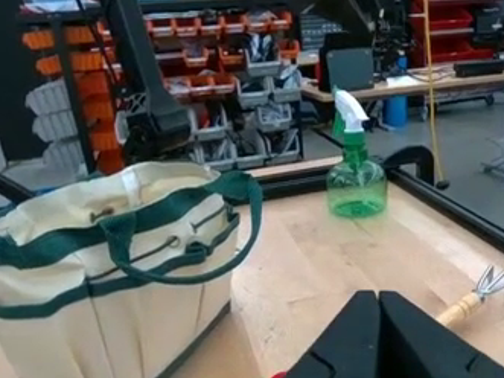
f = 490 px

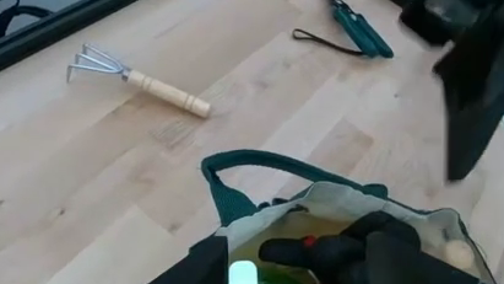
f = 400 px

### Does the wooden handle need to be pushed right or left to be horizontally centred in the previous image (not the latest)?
left

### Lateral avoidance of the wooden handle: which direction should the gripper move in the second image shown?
right

